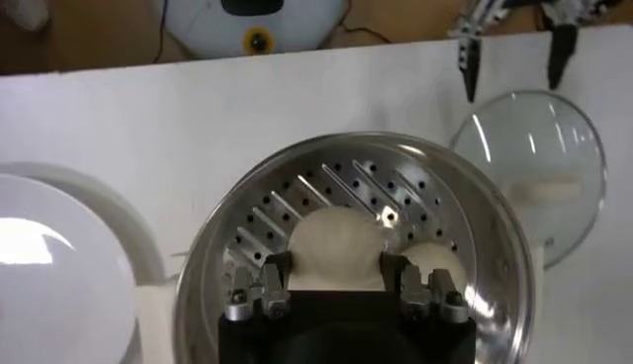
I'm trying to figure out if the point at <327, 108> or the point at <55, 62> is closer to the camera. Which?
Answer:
point at <327, 108>
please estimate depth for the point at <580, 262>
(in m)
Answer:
0.534
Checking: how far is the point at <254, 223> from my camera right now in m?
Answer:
0.301
